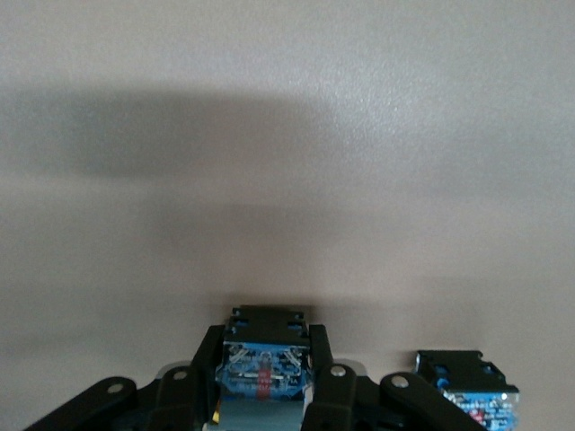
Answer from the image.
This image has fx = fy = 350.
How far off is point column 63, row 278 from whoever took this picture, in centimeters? 14.7 cm
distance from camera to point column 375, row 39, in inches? 5.0 in
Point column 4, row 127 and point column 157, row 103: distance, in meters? 0.058 m
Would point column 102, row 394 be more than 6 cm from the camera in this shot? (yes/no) yes
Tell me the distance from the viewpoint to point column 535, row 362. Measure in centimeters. 17.3 cm
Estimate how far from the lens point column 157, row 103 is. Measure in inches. 5.1 in
